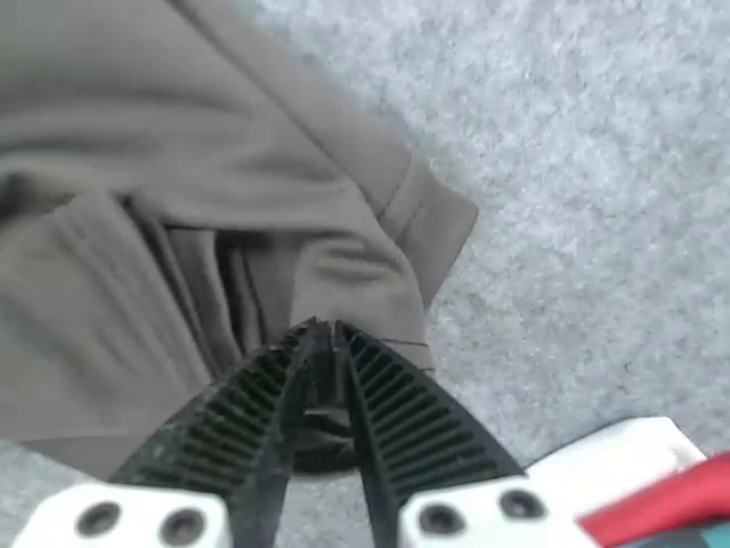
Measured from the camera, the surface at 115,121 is 13.3 cm away.
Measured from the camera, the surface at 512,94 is 14.1 cm away.
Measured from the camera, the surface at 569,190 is 15.1 cm away.
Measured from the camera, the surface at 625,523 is 15.4 cm away.
